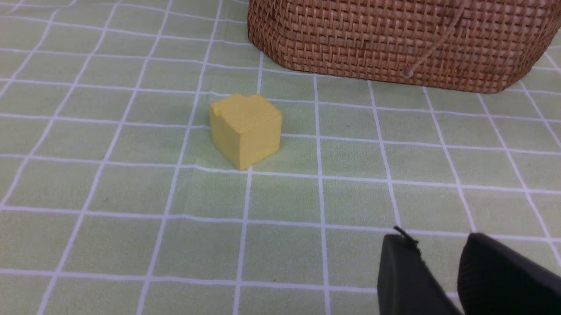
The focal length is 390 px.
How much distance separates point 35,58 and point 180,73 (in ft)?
0.39

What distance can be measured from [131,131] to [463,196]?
23.1 centimetres

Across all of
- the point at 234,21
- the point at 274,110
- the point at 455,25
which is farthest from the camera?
the point at 234,21

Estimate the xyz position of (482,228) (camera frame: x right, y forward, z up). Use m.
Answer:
(0.124, 0.248, -0.041)

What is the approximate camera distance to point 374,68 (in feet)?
1.10

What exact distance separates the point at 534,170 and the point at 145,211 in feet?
0.88

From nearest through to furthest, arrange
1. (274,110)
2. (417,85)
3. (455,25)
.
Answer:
1. (274,110)
2. (455,25)
3. (417,85)

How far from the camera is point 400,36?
0.31 meters

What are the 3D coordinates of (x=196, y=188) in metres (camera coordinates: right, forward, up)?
(-0.054, 0.250, -0.016)

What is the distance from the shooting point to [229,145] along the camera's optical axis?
0.834 ft

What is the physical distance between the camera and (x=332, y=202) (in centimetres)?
25.2

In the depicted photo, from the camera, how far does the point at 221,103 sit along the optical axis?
0.25 m

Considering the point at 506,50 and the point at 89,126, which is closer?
the point at 89,126

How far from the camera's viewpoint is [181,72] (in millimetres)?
329

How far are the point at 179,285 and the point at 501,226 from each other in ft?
0.65

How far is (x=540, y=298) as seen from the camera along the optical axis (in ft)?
0.28

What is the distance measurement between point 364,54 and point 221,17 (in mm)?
156

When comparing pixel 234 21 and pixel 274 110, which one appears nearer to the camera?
pixel 274 110

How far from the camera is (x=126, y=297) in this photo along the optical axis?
200 mm

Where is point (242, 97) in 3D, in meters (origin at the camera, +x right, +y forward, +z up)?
(-0.027, 0.258, 0.042)

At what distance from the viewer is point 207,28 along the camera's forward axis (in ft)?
1.24

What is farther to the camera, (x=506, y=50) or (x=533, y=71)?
(x=533, y=71)

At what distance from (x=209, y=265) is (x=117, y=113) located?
14.3cm
